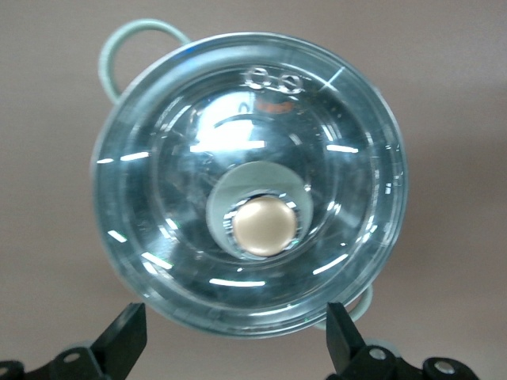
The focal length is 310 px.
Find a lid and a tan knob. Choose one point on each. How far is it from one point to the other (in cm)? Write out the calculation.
Lid: pixel (250, 170), depth ≈ 20.1 cm
Tan knob: pixel (264, 223), depth ≈ 18.4 cm
Offset across the image ≈ 3.4 cm
Depth offset = 20.1 − 18.4 = 1.7 cm
Total distance = √(offset across the image² + depth offset²) = √(3.4² + 1.7²) = 3.8 cm
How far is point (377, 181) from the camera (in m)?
0.265
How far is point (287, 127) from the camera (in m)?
0.314
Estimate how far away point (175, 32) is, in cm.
22.6
